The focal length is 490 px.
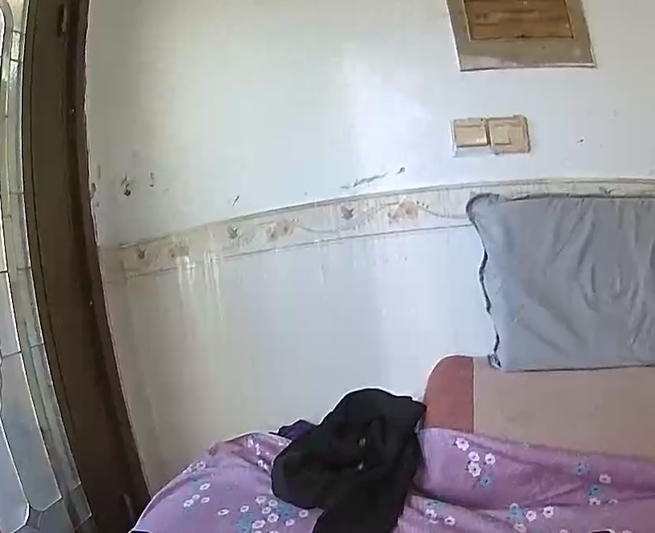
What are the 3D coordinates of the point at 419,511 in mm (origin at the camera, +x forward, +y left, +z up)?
(723, -151, -399)

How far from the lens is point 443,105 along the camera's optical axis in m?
1.07

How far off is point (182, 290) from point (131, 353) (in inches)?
9.69

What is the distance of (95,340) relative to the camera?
1.20 m

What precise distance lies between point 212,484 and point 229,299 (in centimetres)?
48.4

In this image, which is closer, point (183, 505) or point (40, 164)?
point (183, 505)

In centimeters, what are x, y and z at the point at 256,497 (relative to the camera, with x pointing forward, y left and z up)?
(83.6, 13.9, -42.3)

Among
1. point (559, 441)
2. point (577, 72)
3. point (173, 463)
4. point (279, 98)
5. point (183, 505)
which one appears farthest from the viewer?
point (173, 463)

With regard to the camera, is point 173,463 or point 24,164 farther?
point 173,463

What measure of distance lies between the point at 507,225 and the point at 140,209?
941mm

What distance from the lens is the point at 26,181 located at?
103.3 cm

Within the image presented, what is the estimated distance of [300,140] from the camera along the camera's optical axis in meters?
1.17

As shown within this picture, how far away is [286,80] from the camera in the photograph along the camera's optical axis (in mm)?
1168

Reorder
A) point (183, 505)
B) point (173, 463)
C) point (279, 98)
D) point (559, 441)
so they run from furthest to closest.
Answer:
point (173, 463), point (279, 98), point (183, 505), point (559, 441)

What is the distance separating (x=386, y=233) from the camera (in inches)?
43.85

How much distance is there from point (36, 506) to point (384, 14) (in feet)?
4.62

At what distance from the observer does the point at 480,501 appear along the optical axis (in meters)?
0.74

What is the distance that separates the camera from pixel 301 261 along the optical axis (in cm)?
117.5

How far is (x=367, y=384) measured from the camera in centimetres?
114.1

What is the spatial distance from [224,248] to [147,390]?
483mm

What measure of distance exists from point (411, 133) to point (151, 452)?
1111 millimetres

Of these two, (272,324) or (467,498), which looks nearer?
(467,498)

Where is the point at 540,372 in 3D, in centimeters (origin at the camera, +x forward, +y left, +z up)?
(87.8, -41.7, -19.2)
